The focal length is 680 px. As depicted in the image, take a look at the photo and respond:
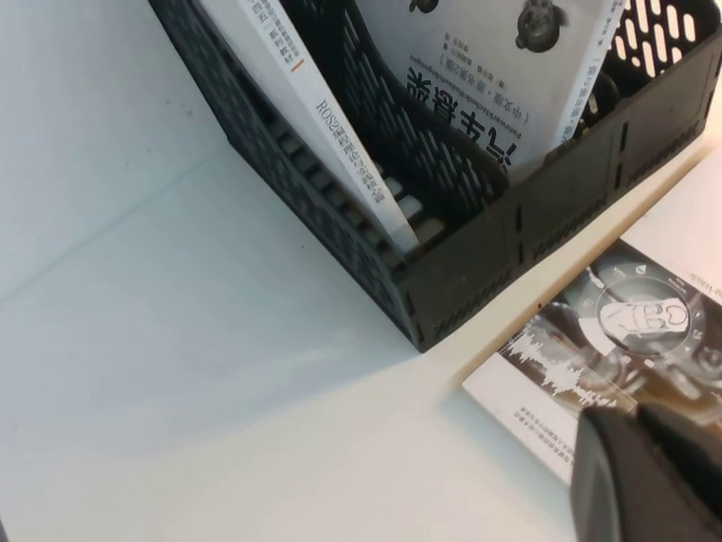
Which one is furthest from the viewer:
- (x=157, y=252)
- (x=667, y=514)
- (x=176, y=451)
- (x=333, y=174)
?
(x=157, y=252)

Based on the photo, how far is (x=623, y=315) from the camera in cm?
39.0

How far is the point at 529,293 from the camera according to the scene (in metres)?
0.444

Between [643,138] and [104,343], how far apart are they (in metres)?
0.402

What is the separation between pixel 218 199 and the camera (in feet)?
1.884

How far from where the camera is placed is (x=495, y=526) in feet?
1.241

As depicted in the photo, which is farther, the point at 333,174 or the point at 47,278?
the point at 47,278

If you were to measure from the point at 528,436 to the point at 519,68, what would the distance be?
20.2 centimetres

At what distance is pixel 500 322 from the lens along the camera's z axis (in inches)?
17.46

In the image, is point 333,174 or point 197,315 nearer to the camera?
point 333,174

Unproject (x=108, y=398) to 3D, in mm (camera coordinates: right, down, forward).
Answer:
(-178, 84, 493)

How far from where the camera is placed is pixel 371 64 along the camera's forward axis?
43.0 cm

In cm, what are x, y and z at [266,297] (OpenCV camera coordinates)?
(-6.7, 1.2, 50.7)

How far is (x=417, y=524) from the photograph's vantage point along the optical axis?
1.284 feet

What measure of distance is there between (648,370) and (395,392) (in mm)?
151

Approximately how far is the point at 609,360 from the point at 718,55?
188 mm

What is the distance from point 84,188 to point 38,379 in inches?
6.01

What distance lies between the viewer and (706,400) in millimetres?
355

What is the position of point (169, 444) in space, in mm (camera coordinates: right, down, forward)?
(-126, 110, 460)

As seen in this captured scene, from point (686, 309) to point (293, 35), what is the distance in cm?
26.7

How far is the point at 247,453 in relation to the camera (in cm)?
44.2

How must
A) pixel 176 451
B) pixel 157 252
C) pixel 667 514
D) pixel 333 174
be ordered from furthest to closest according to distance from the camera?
pixel 157 252 > pixel 176 451 > pixel 333 174 > pixel 667 514

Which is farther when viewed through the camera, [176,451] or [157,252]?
[157,252]
